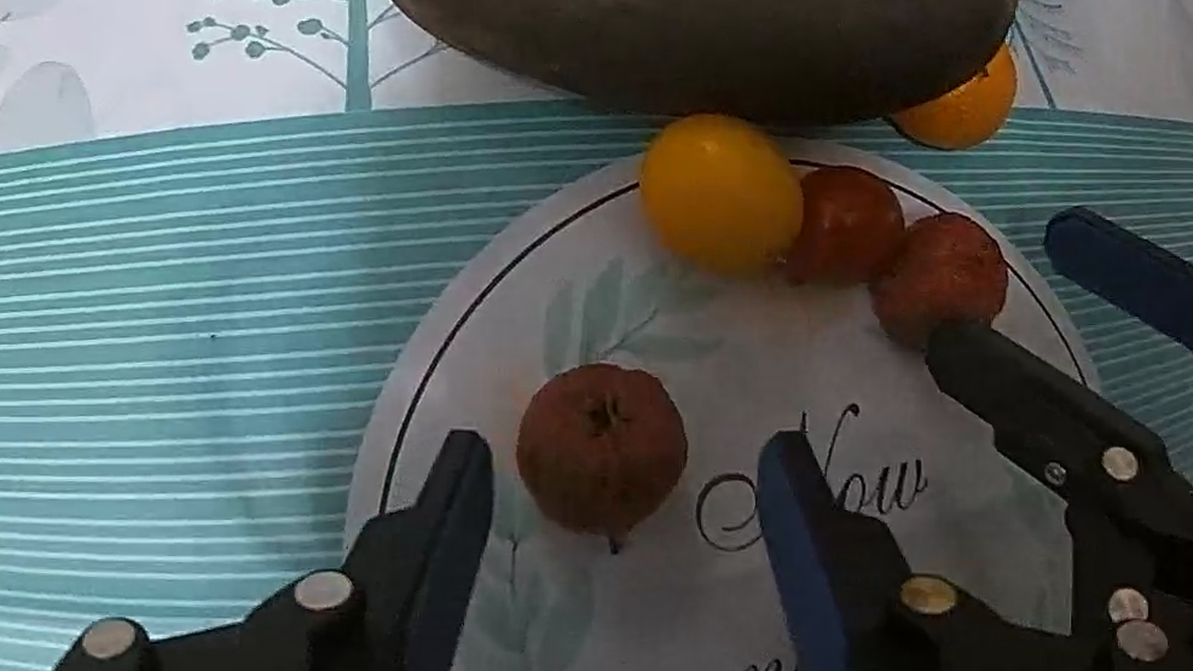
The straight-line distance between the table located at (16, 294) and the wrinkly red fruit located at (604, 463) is 14.1 centimeters.
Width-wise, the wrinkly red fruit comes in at 3.2 centimeters.
